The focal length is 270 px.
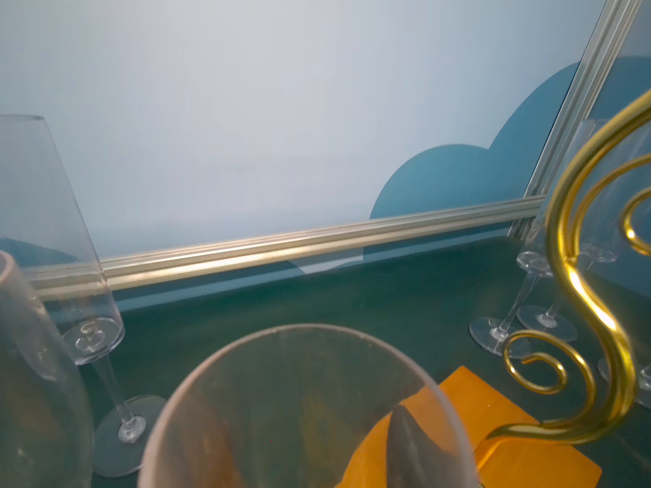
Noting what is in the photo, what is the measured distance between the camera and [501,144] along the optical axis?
21.63 inches

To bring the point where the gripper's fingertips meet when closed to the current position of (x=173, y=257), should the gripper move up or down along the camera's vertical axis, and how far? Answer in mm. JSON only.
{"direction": "up", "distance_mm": 41}

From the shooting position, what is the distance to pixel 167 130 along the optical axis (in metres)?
0.307

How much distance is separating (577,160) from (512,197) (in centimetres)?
58.0

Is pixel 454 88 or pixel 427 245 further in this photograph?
pixel 427 245

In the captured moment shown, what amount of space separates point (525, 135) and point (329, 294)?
482 millimetres

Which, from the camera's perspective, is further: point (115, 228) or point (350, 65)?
point (350, 65)

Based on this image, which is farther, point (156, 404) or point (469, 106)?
point (469, 106)

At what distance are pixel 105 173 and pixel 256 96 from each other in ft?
0.625

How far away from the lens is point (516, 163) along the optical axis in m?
0.590

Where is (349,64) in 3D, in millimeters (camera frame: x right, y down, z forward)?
(28, -210, 366)

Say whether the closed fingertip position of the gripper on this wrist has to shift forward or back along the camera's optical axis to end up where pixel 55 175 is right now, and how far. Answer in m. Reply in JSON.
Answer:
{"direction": "forward", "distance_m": 0.042}

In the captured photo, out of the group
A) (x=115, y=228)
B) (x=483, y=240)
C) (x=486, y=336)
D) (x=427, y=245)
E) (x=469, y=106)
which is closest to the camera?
(x=115, y=228)

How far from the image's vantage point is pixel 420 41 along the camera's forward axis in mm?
392

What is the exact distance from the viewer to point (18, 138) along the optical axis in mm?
119

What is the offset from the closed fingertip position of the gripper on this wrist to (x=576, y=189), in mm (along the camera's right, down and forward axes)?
(117, -80, 42)

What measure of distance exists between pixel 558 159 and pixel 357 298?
20.07 inches

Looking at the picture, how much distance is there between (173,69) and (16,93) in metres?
0.139

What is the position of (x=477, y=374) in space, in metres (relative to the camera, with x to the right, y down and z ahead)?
(0.168, 0.137, 0.309)

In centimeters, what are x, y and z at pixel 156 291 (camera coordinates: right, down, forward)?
(-23.1, 6.1, 35.3)

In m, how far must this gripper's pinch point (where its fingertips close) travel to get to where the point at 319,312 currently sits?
0.280

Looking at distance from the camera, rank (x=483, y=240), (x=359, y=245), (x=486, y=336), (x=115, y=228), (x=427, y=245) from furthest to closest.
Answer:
(x=483, y=240)
(x=427, y=245)
(x=359, y=245)
(x=486, y=336)
(x=115, y=228)

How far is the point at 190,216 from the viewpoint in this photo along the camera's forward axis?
35.6 cm

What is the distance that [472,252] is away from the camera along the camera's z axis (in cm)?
55.7

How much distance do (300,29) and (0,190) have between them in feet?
1.026

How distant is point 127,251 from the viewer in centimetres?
33.8

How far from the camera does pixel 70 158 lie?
27.8 cm
